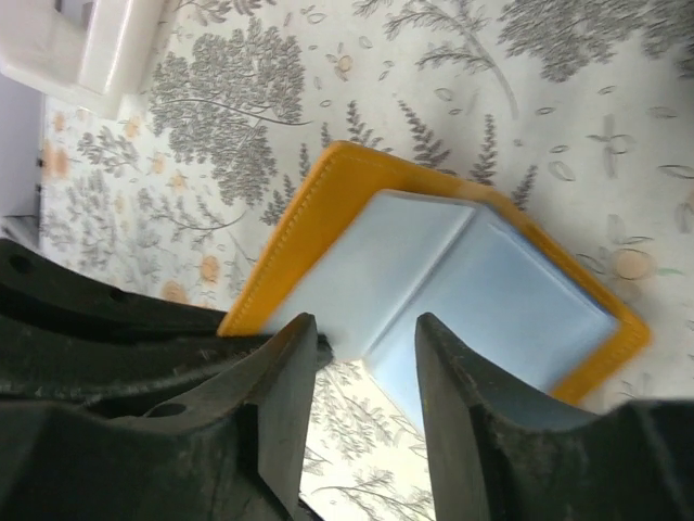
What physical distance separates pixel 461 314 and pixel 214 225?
0.187 meters

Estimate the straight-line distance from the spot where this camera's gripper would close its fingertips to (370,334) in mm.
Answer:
62

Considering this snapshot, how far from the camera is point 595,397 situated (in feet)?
0.552

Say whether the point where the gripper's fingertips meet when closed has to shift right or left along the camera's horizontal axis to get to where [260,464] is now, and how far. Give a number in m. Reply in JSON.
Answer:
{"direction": "left", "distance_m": 0.021}

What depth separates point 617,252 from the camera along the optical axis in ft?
0.524

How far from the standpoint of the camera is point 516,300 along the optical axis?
0.168 m

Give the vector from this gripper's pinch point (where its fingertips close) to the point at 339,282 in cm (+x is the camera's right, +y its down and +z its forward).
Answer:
(-0.8, -1.2, 2.7)

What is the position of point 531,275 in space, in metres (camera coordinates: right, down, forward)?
(0.066, 0.005, 0.164)

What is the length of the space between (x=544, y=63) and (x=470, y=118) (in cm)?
3.4

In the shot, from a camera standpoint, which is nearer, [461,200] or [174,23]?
[461,200]

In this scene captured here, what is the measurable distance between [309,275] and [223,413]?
97mm

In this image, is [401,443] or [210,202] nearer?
[401,443]

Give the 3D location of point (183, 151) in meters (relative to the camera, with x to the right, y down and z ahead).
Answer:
(-0.110, -0.074, 0.323)

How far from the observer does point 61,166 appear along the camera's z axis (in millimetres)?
456

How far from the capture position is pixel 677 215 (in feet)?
0.485

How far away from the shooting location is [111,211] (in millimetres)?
399

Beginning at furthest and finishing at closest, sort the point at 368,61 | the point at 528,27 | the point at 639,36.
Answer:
the point at 368,61
the point at 528,27
the point at 639,36

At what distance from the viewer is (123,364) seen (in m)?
0.150

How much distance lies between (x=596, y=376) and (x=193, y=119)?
277 mm

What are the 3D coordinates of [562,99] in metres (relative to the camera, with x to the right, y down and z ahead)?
(0.079, -0.059, 0.167)

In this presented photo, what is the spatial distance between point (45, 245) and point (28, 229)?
7.9cm

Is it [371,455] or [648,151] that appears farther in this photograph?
[371,455]

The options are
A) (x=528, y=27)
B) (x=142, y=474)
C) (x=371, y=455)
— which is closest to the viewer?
(x=142, y=474)

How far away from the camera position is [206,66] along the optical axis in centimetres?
29.9

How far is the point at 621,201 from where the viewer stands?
0.518 feet

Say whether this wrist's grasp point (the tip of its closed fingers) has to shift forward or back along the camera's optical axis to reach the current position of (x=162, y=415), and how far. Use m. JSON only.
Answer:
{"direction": "back", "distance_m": 0.075}

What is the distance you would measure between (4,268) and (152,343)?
49 millimetres
